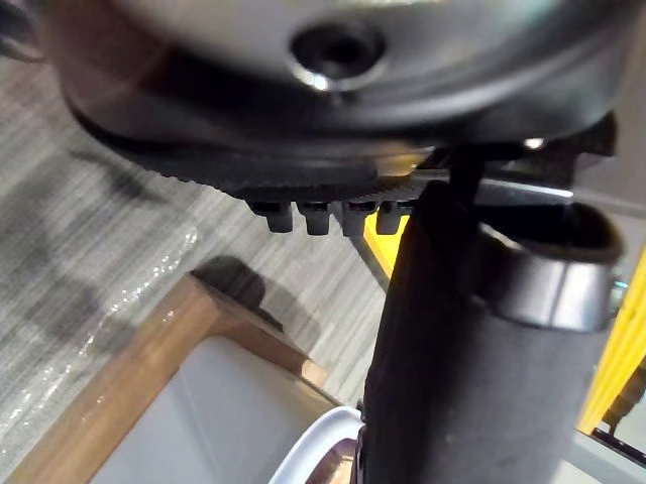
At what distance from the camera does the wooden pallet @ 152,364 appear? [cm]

61.4

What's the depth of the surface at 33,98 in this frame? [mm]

474

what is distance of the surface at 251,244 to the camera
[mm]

818

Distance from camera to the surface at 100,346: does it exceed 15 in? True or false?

True.

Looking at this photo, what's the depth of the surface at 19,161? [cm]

48.7

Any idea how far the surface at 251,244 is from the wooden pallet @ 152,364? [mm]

355

